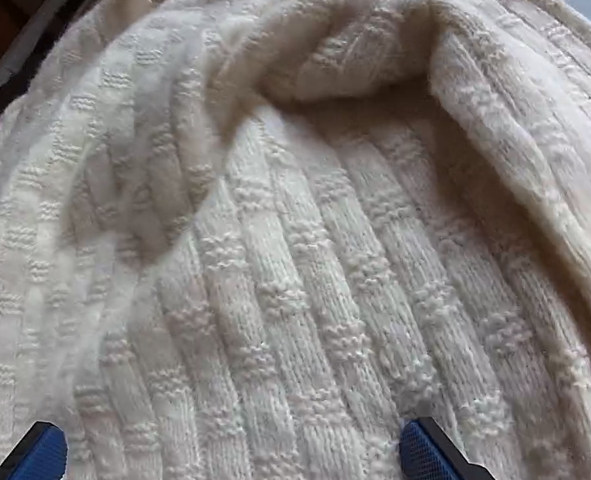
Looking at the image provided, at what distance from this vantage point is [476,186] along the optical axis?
0.131 metres

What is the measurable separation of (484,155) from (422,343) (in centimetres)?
6.4

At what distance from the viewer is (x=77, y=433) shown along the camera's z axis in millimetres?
133

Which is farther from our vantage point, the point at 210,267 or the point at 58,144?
the point at 58,144

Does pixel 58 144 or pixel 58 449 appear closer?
pixel 58 449

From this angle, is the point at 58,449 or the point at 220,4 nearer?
the point at 58,449

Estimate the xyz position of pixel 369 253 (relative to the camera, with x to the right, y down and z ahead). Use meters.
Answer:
(0.025, 0.004, 0.137)

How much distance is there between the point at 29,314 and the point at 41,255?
0.105 feet

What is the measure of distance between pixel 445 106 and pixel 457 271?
0.060m

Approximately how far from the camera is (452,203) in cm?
13.4

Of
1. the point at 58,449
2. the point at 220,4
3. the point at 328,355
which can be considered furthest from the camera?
the point at 220,4

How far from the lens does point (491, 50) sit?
0.437 ft

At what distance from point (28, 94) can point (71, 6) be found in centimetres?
77.3

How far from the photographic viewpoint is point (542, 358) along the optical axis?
0.097 m

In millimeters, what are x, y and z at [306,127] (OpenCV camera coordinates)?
(6, -49, 172)

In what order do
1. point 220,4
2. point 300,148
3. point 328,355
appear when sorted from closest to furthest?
1. point 328,355
2. point 300,148
3. point 220,4

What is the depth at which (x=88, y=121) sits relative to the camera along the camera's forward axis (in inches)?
8.58

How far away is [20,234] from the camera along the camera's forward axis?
19.8cm

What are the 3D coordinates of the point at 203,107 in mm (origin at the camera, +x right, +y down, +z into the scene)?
(-40, -62, 175)

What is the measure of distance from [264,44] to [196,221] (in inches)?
3.55

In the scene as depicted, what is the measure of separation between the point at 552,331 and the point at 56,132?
0.285 metres

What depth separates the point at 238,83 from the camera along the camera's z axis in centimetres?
17.6

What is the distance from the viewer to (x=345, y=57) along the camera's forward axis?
0.159 metres
